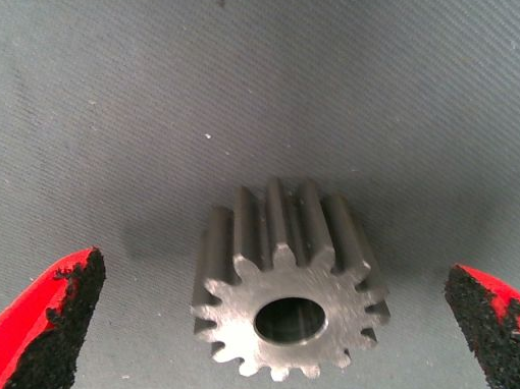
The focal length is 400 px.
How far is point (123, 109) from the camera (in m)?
0.083
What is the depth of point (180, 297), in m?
0.113
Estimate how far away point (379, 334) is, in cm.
12.3
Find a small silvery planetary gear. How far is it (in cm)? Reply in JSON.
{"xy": [289, 293], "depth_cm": 8.0}
